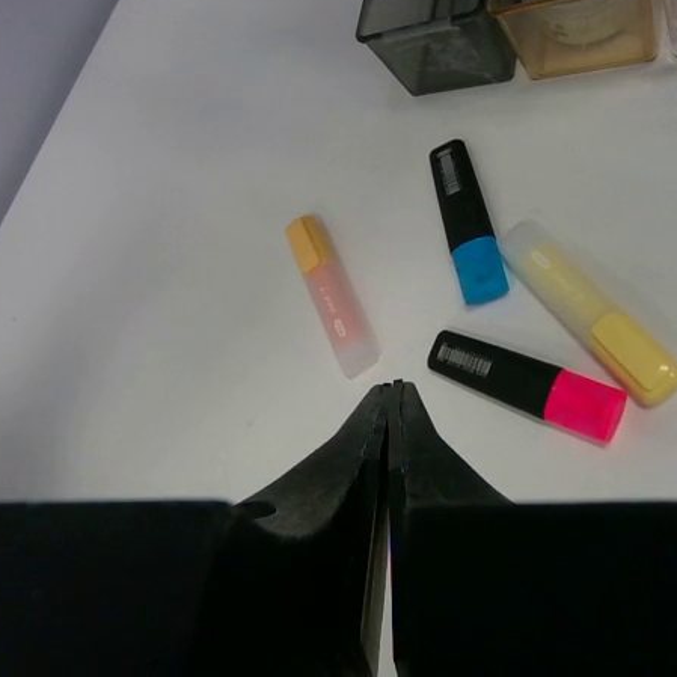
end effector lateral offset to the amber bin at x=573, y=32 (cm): right: 9
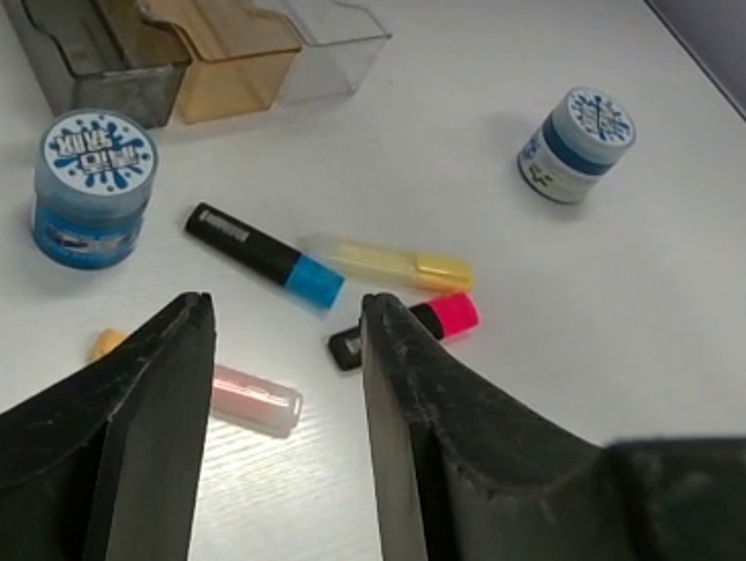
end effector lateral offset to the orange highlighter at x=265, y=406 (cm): left: 2
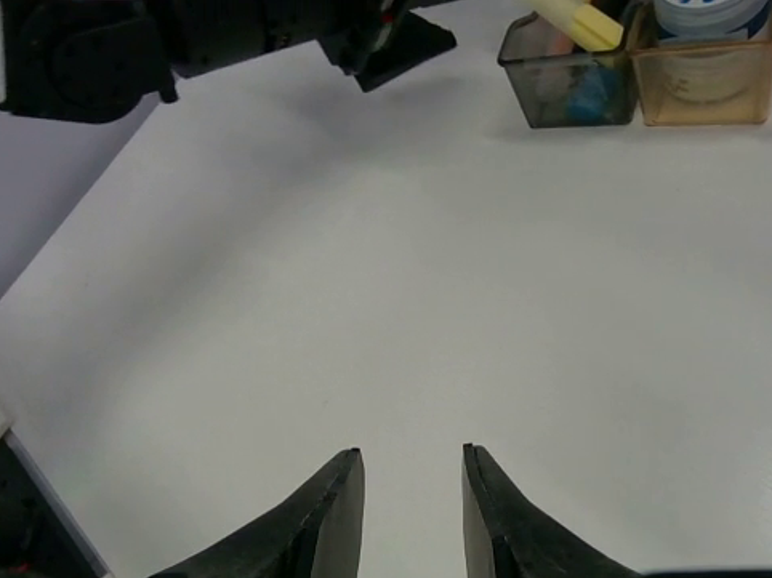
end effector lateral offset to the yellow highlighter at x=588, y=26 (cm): right: 11
